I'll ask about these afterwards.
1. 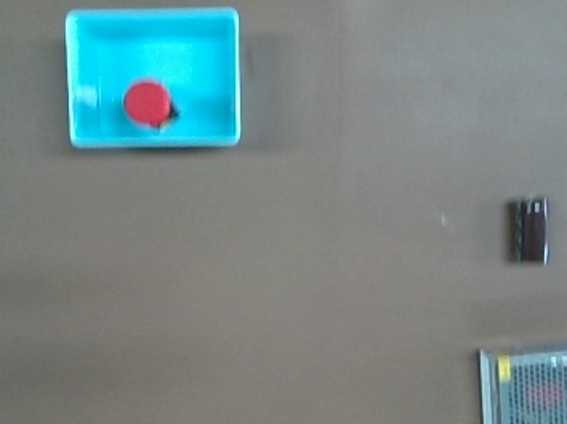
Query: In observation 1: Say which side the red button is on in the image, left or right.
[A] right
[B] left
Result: B
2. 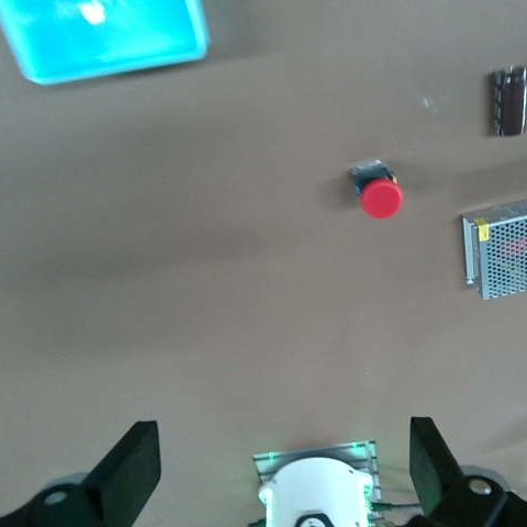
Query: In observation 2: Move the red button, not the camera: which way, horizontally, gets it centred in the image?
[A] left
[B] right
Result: A
